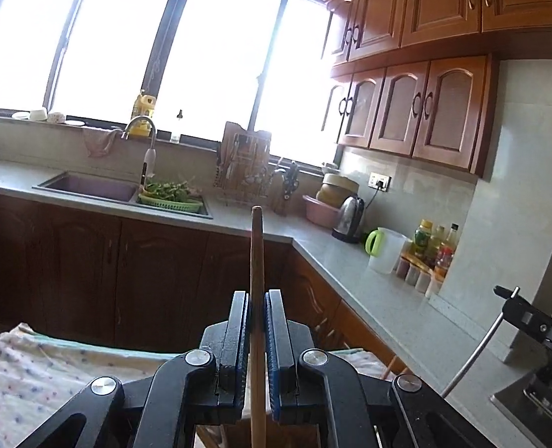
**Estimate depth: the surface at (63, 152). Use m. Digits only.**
1.367

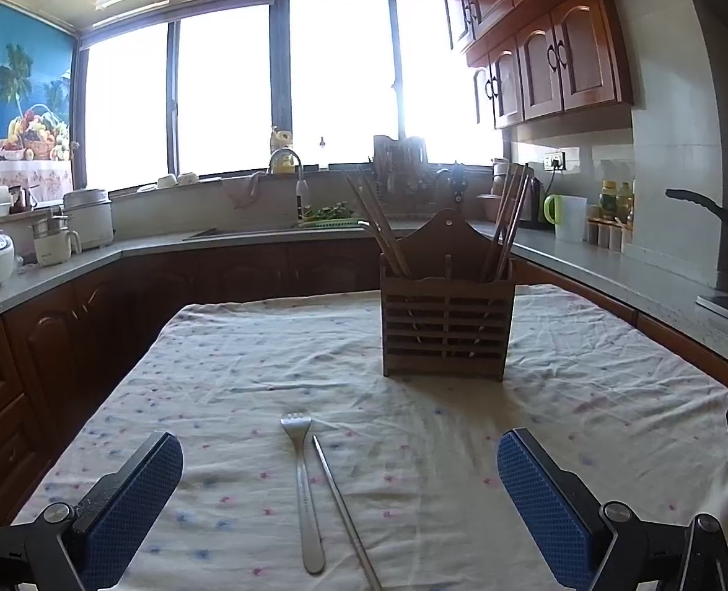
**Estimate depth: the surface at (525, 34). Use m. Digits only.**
1.193

